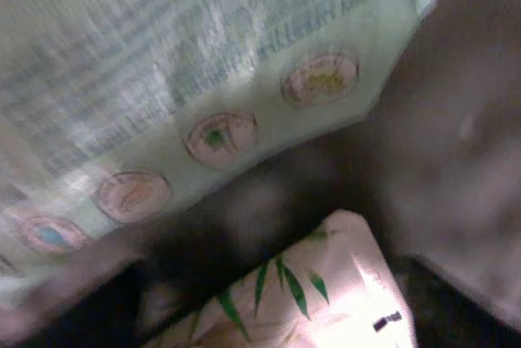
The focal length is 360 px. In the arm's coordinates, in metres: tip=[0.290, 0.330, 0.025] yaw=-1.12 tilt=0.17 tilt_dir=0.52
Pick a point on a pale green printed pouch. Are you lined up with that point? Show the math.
Pale green printed pouch: at (131, 67)
Where the gripper would land: (272, 276)
Error right in the image ≈ -0.020 m
Error up in the image ≈ 0.055 m
Image right, in the arm's axes = (cos(yaw), sin(yaw)) = (cos(-1.12), sin(-1.12)) = (0.436, -0.900)
Image up, in the arm's axes = (-sin(yaw), cos(yaw)) = (0.900, 0.436)
Move = error right × image right + error up × image up = -0.020 × (0.436, -0.900) + 0.055 × (0.900, 0.436) = (0.041, 0.042) m
New position = tip + move = (0.290, 0.330) + (0.041, 0.042) = (0.331, 0.372) m
Distance to move = √(0.041² + 0.042²) = 0.059 m
Lined up (within 0.02 m)? 0.059 ≥ 0.02, so no
